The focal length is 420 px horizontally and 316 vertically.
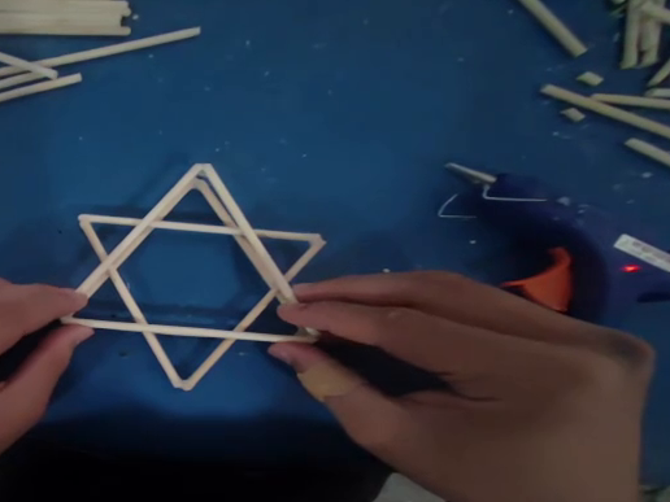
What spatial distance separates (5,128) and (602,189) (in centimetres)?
30.8

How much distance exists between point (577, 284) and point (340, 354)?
4.81 inches

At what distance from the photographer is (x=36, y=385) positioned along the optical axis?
0.131 m

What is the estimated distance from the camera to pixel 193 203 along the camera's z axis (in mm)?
222

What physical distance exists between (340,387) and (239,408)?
0.183 feet

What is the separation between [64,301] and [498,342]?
0.150m

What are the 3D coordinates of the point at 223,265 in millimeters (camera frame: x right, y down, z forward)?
(-48, 6, 218)

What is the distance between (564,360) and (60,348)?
16.6cm

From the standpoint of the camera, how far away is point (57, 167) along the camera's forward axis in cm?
19.9

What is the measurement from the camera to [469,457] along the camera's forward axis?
0.166 m

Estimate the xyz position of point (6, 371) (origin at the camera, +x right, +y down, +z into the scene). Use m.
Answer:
(-0.120, 0.059, 0.129)

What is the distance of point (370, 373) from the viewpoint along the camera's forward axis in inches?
7.81

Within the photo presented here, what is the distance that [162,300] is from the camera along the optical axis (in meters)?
0.197

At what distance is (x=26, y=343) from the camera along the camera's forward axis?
143mm

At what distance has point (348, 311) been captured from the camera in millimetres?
186

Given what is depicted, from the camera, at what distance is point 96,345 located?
6.88 inches

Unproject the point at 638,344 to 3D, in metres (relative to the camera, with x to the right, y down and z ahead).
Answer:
(0.082, 0.041, 0.183)
